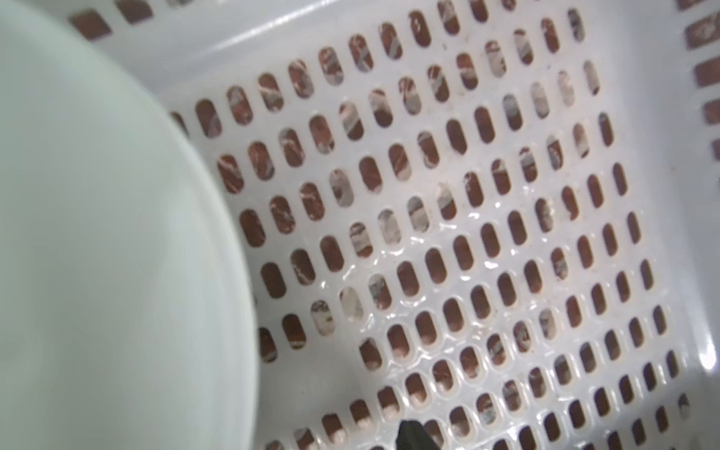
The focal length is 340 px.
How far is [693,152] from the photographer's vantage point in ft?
0.39

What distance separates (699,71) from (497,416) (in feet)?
0.36

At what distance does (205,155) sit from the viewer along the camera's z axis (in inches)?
3.68

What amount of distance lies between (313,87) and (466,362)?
9.2 centimetres

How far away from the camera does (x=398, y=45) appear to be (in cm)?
10.5

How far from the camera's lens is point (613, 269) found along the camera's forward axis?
0.405ft

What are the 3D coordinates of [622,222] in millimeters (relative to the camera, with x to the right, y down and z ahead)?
(83, 0, 123)

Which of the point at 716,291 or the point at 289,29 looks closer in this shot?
the point at 289,29

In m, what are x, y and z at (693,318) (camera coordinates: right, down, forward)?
(0.110, 0.030, 0.129)

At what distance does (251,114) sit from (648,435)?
0.16 metres

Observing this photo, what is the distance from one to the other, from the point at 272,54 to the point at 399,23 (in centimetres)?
3.8

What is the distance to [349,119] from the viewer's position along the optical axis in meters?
0.10

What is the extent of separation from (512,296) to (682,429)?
3.08 inches

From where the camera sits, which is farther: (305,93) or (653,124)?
(653,124)

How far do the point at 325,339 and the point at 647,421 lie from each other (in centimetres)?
11.5

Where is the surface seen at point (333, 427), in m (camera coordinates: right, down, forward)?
(-0.009, 0.059, 0.104)

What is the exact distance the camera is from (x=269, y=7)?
9.6cm

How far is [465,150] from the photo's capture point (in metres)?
0.11

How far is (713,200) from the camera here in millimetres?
118

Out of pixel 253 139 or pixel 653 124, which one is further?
pixel 653 124

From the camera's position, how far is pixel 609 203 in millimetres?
122
